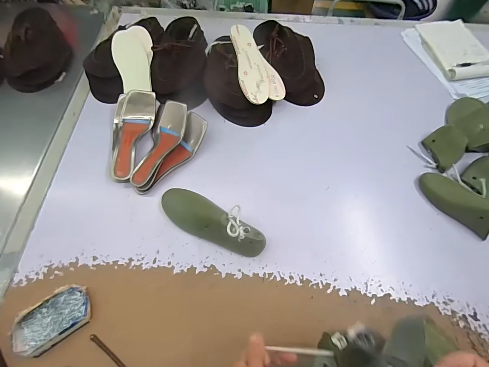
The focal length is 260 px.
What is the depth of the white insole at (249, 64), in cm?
69.7
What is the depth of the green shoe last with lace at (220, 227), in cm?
54.7
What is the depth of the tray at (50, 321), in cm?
49.8
